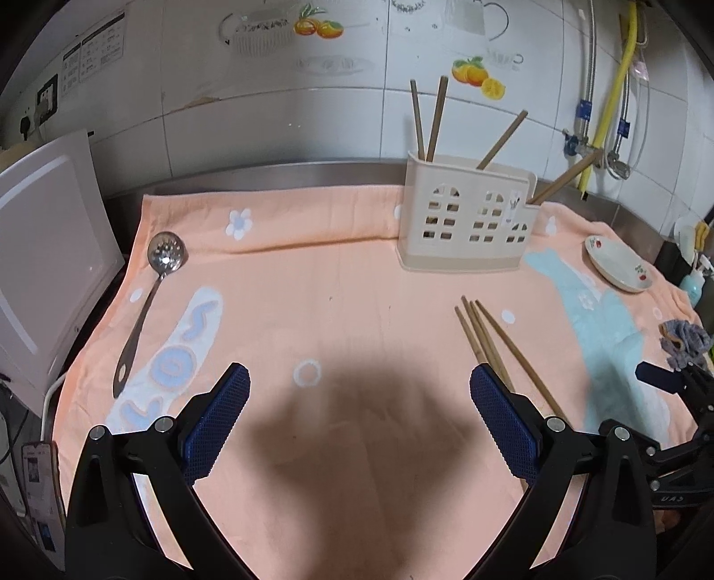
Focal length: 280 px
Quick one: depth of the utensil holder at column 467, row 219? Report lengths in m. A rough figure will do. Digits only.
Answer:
0.31
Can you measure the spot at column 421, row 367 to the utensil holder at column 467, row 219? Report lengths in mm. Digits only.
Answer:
184
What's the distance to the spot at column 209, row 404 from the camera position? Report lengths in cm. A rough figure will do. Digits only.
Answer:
8
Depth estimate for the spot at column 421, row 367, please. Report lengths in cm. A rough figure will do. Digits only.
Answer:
24
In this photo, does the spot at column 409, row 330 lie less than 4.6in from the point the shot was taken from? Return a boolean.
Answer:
false
